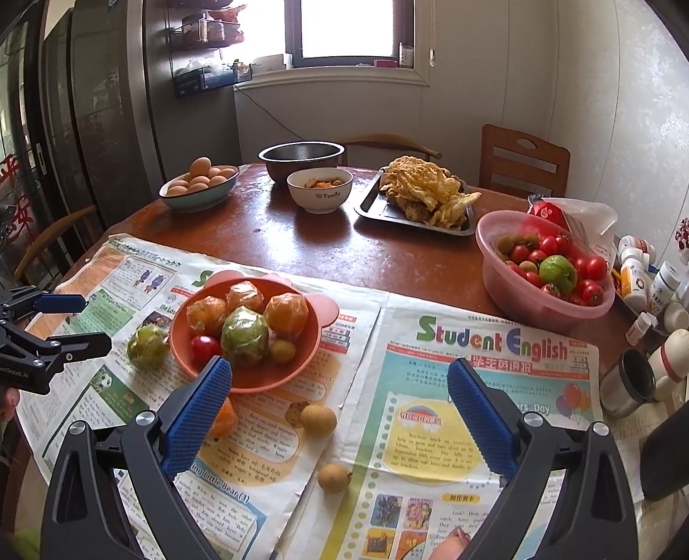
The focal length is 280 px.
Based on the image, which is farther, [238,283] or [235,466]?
[238,283]

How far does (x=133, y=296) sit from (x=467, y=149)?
4.324 ft

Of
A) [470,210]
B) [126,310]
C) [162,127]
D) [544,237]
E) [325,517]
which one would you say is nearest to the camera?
[325,517]

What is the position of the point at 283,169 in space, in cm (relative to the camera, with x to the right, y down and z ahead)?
(-12.2, -22.3, 52.2)

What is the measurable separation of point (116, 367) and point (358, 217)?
1.388ft

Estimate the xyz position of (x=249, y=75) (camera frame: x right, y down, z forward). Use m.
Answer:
(-0.403, -0.887, 0.914)

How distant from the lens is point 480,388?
0.086 metres

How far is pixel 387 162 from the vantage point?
1.212 meters

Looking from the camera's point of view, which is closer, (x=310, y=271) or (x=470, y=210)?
(x=310, y=271)

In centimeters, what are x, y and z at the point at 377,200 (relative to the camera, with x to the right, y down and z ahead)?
(6.4, -15.4, 52.3)

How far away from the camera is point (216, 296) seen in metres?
0.289

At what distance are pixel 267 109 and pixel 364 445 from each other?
138.3 cm

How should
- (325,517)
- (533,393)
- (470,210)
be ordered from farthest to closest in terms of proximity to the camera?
(470,210) → (533,393) → (325,517)

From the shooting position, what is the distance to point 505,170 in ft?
2.958

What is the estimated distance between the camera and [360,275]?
1.139 ft

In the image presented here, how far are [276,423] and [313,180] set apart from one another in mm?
437

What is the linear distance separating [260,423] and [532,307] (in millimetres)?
285

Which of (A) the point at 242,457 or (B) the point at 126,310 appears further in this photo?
(B) the point at 126,310

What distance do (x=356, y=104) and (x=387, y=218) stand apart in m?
0.947

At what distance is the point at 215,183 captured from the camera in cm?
50.0

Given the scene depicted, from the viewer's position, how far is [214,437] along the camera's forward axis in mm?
185

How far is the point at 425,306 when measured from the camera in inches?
11.64

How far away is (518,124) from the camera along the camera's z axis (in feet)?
3.115
